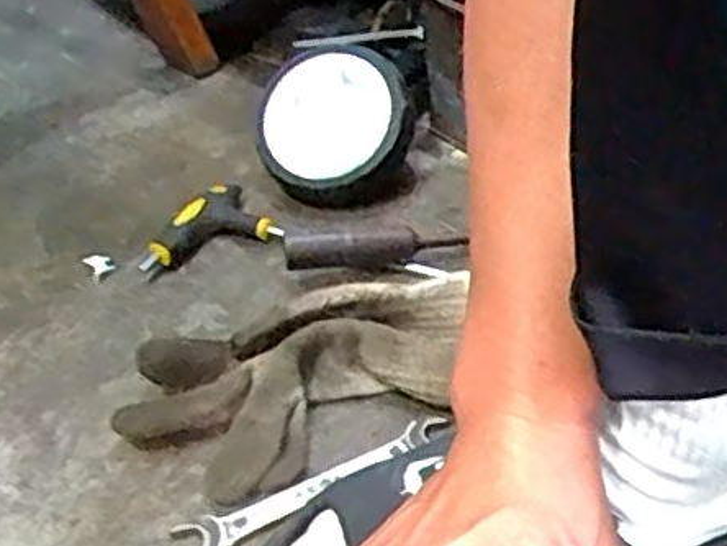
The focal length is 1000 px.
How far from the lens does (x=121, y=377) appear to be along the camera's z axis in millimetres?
580

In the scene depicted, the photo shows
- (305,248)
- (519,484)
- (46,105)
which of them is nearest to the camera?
(519,484)

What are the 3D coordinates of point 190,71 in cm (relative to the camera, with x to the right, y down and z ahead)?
(-13.4, -15.8, 81.5)

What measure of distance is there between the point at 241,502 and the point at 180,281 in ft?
0.612

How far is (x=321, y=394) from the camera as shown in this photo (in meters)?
0.551

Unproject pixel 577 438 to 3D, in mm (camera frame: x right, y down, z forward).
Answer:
(72, 56, 331)

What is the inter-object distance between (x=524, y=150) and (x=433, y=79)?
1.273ft

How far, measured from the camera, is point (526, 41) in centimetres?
34.6

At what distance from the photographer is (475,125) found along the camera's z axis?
360mm

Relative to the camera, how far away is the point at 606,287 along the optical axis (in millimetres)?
272

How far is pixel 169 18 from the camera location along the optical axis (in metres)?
0.793

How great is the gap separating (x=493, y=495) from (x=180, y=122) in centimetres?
54.3

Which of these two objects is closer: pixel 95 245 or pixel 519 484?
pixel 519 484

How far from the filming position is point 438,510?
32.1cm

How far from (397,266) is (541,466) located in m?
0.323

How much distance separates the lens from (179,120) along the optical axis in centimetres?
79.4

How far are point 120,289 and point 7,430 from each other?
0.116 meters

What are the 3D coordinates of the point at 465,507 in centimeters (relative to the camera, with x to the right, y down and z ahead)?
(3.3, 7.5, 31.5)

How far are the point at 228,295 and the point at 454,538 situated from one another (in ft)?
1.151

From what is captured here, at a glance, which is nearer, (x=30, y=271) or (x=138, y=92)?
(x=30, y=271)

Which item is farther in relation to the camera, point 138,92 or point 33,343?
point 138,92

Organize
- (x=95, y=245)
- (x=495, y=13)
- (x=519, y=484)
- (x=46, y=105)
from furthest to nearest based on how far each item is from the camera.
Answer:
(x=46, y=105)
(x=95, y=245)
(x=495, y=13)
(x=519, y=484)

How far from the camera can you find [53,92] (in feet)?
2.769
